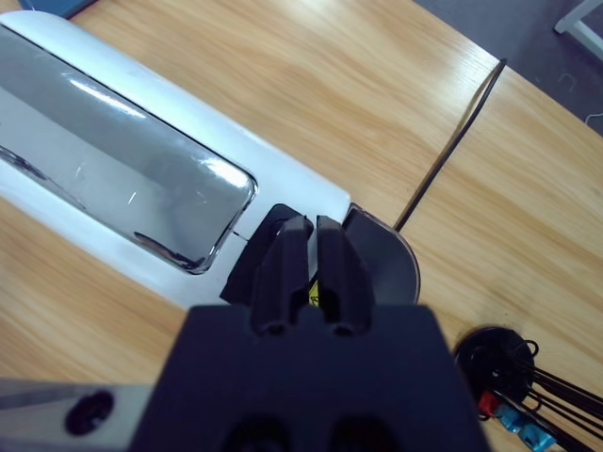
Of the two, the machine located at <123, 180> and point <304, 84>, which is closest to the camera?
the machine located at <123, 180>
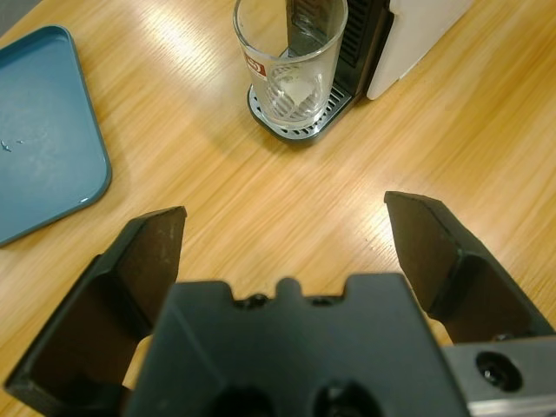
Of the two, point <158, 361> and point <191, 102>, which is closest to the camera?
point <158, 361>
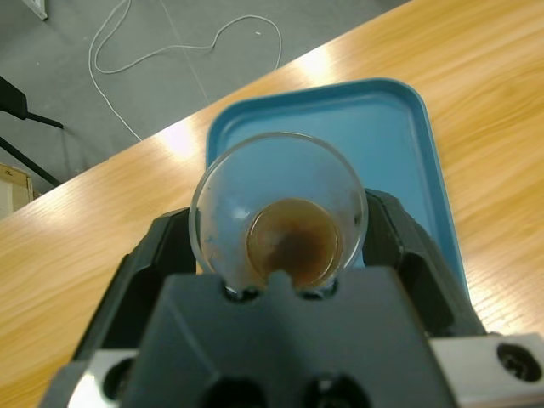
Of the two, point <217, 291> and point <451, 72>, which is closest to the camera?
point <217, 291>
